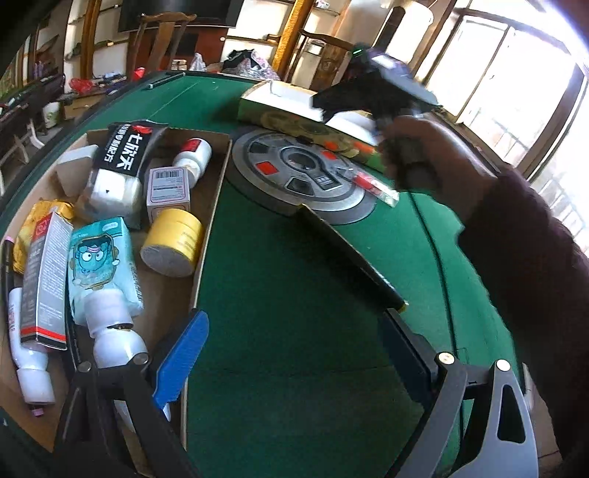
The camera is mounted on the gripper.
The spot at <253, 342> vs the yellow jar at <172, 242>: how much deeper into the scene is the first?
Approximately 2.0 centimetres.
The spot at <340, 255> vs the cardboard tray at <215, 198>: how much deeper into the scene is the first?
Approximately 5.8 centimetres.
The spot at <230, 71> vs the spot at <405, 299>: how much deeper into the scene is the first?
Approximately 118.1 centimetres.
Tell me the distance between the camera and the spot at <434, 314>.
Approximately 21.8 centimetres.
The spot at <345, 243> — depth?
Approximately 21.4 centimetres.
